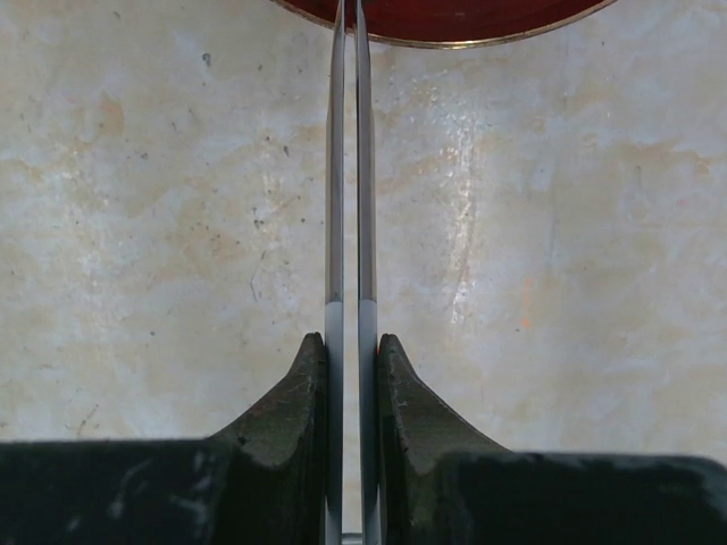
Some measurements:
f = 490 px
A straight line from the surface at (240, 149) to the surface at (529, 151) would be 15.0 centimeters long.
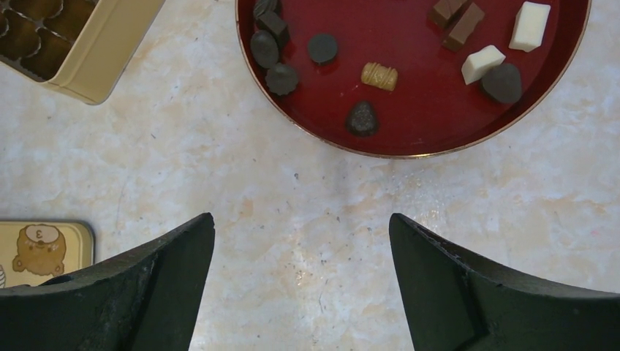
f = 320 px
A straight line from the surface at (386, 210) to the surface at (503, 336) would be 22.6 centimeters long.
